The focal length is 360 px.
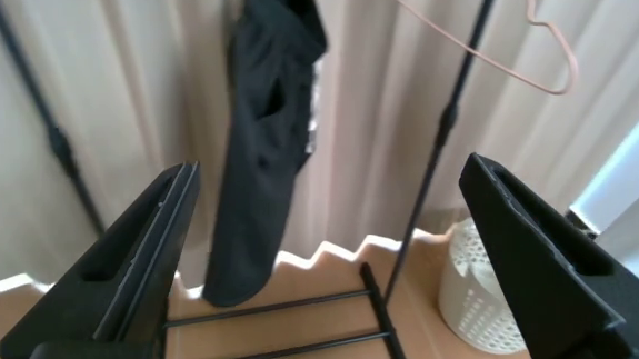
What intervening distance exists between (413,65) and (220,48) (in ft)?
1.75

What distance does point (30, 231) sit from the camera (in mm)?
1059

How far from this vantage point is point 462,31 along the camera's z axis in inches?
37.16

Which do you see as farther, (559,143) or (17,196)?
(559,143)

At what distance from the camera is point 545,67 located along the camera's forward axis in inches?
42.12

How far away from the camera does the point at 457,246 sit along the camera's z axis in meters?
1.12

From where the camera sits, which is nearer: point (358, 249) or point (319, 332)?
point (319, 332)

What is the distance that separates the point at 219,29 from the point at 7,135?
1.909ft

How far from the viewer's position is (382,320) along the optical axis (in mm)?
1254

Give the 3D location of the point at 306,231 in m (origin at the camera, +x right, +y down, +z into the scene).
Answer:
(-0.051, 0.186, 1.299)

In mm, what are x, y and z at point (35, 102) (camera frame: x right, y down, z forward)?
(-423, -114, 516)

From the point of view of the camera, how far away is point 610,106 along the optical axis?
4.064ft

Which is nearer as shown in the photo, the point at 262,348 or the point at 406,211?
the point at 262,348

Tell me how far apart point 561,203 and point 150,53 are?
5.455 feet

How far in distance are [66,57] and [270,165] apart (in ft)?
1.87

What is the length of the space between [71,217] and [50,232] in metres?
0.10

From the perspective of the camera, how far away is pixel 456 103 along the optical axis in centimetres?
72.7

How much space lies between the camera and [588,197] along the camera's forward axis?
1562mm

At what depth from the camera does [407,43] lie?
939mm

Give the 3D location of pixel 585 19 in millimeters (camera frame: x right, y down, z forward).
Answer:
(700, -423, 990)

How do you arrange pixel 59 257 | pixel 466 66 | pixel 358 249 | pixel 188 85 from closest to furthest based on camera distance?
pixel 466 66 → pixel 188 85 → pixel 59 257 → pixel 358 249

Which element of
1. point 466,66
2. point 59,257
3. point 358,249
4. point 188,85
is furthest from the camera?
point 358,249

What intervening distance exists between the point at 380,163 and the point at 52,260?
1146mm
